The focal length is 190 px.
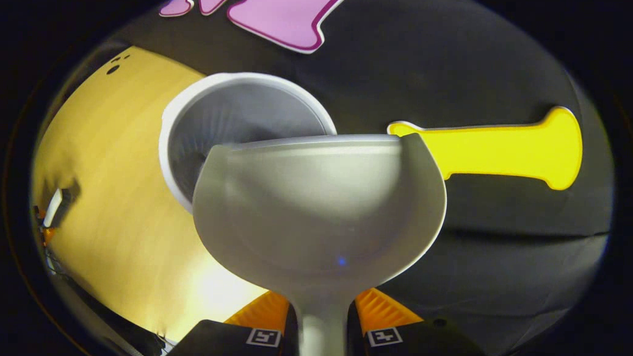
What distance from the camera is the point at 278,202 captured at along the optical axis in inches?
6.76

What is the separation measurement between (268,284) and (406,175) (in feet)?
0.54

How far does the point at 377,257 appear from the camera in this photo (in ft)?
0.45

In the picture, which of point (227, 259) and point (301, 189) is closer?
point (227, 259)

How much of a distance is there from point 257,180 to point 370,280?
0.14 metres

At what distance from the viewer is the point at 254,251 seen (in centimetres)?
14.6

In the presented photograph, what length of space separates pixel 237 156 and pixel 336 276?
0.16m

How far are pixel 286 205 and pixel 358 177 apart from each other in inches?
2.90

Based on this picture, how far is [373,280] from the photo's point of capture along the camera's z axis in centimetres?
10.9

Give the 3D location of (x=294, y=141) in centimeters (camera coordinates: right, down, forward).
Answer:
(-2.1, -4.1, 17.8)

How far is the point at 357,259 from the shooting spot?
14.0 centimetres

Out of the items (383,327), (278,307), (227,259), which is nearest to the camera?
(383,327)

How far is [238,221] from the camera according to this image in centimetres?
16.0

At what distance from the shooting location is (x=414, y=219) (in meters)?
0.14

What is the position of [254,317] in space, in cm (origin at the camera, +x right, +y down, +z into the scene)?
(-3.7, 8.6, 6.9)

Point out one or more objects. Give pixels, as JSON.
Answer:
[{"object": "bin", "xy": [217, 124]}]

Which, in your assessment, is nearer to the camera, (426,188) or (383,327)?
(383,327)

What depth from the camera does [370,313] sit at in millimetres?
73
